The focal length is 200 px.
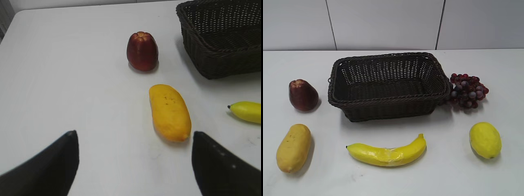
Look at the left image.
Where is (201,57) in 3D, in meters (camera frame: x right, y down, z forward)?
(0.150, -0.072, 0.426)

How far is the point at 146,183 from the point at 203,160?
0.804 feet

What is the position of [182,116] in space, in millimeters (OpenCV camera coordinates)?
(87, 42, 335)

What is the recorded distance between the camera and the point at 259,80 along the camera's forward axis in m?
0.460

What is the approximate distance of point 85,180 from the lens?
0.323 m

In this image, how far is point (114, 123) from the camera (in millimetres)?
391

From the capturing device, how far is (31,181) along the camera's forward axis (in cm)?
7.0

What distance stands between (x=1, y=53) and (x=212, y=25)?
563 millimetres

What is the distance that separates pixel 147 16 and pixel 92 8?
190 millimetres

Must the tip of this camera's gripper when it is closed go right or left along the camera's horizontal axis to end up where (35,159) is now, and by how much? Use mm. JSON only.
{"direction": "left", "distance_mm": 43}

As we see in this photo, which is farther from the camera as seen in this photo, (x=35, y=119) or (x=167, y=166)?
(x=35, y=119)

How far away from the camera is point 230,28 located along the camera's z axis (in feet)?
1.834

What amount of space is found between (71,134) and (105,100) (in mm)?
318

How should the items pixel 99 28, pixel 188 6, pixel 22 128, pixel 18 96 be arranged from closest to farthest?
pixel 22 128, pixel 18 96, pixel 188 6, pixel 99 28

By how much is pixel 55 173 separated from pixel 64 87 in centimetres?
38.2

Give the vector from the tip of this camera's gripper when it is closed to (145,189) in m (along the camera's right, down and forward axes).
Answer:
(0.021, 0.121, 0.193)

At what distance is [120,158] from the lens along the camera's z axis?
13.66 inches

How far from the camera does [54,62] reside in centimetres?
50.4

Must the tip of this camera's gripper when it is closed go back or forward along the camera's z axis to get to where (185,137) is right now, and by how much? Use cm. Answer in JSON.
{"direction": "forward", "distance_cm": 20.4}

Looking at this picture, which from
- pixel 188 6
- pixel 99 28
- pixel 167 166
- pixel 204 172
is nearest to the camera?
pixel 204 172

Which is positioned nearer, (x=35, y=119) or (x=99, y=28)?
(x=35, y=119)

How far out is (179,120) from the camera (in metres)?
0.329

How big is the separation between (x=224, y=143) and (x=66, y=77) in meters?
0.360

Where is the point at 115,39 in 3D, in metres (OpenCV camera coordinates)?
(-0.043, -0.145, 0.564)

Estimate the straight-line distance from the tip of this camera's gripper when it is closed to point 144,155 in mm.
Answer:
243

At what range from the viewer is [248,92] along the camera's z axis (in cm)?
43.8

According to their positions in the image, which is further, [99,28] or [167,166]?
[99,28]
